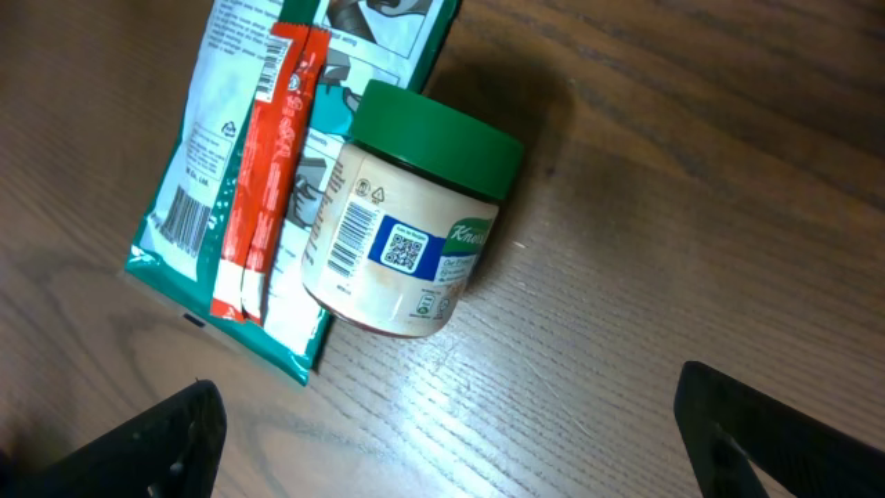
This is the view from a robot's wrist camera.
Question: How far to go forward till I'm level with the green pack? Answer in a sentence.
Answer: Counting only the direction the gripper points, the green pack is ahead of the jaw tips by 0.154 m.

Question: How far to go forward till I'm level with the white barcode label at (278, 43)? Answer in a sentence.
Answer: Counting only the direction the gripper points, the white barcode label at (278, 43) is ahead of the jaw tips by 0.167 m.

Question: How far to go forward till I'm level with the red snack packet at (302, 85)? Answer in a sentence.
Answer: Counting only the direction the gripper points, the red snack packet at (302, 85) is ahead of the jaw tips by 0.155 m.

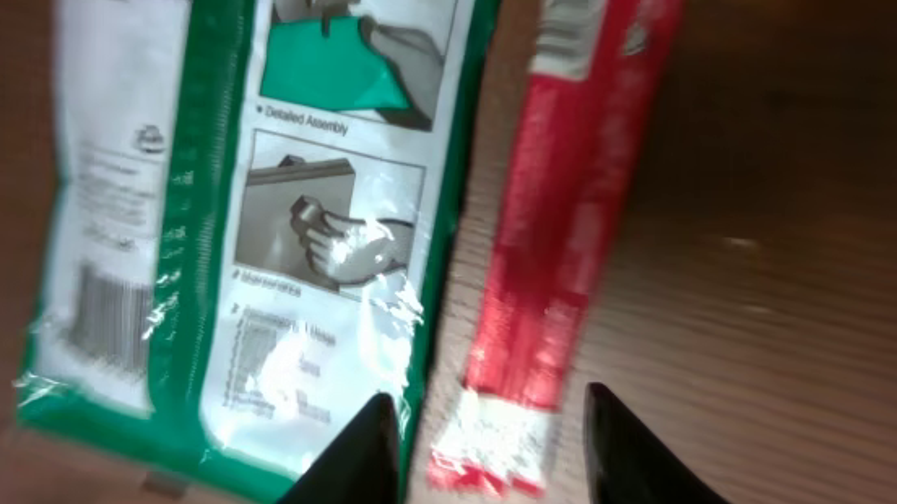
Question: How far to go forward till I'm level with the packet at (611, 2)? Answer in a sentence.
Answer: Counting only the direction the gripper points, the packet at (611, 2) is ahead of the jaw tips by 0.069 m.

